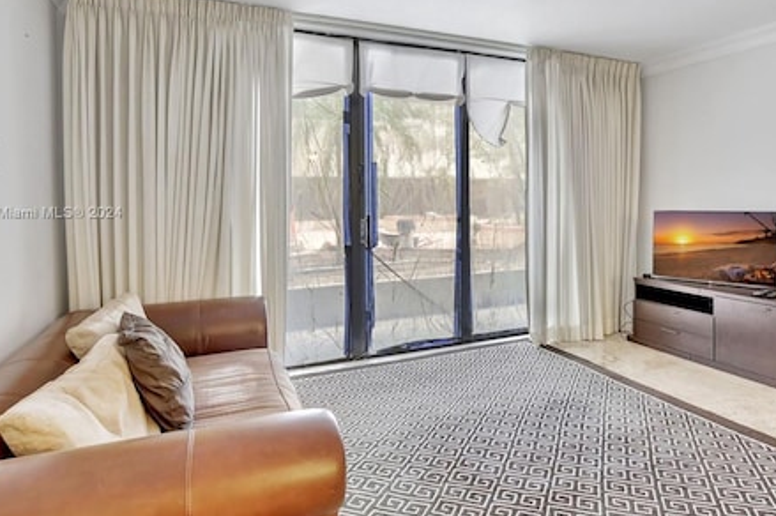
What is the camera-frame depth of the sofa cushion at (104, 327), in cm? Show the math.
Opposite edges: (67, 348), (141, 301)
True span across the line of sight ≈ 35.9 cm
Span in pixels = √((141 − 67)² + (348 − 301)²) = 88 px
Focal length ≈ 510 px
Distance = focal length × true span / span in pixels = 510 × 35.9 / 88 = 208.1 cm
